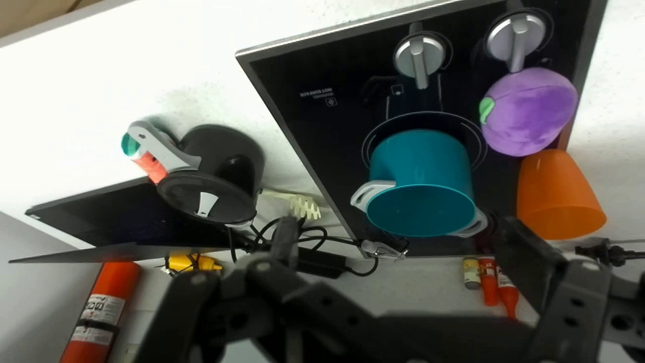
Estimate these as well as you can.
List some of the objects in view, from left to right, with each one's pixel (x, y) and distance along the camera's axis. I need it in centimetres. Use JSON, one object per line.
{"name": "red fire extinguisher", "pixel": [91, 341], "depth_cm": 80.5}
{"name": "black pot", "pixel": [214, 175], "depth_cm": 40.2}
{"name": "yellow plastic object", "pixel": [302, 205], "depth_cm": 56.0}
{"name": "black induction cooktop", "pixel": [326, 89], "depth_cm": 37.5}
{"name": "teal pot", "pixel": [420, 184], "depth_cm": 34.6}
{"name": "purple plush eggplant", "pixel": [525, 110], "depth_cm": 29.0}
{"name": "orange plastic cup", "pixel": [556, 200], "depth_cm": 35.9}

